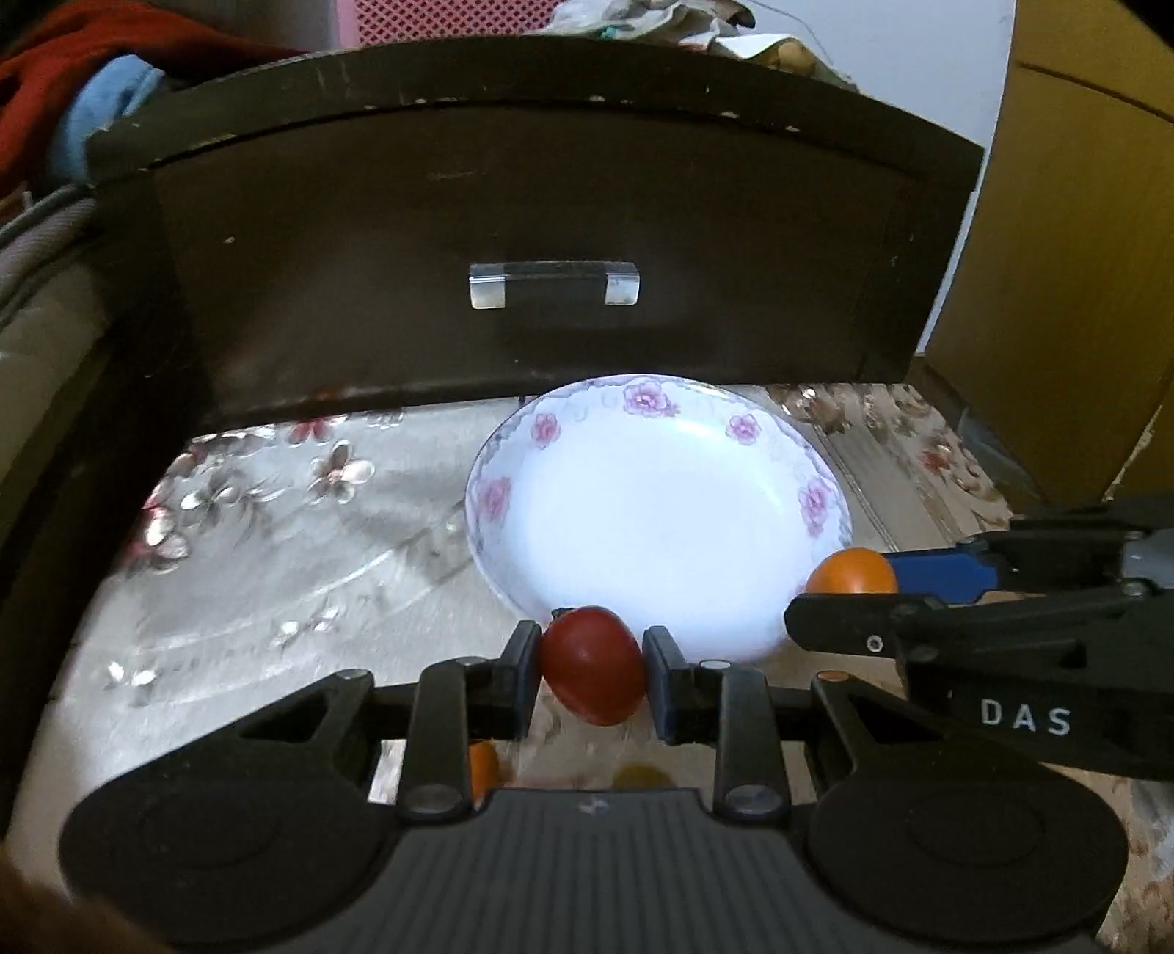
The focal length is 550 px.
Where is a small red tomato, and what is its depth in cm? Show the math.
Location: (588, 657)
Edges: (560, 615), (628, 717)
Span in the image = √((628 − 560)² + (717 − 615)²) = 123 px
Real span ≈ 3.4 cm
Distance from the camera = focal length × real span ÷ span in the image = 550 × 3.4 ÷ 123 = 15.2 cm
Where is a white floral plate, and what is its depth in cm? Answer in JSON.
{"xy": [654, 498], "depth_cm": 28.1}
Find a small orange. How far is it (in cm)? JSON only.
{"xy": [491, 770], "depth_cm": 17.7}
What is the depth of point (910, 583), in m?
0.155
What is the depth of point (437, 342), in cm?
29.7
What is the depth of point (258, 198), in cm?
21.0
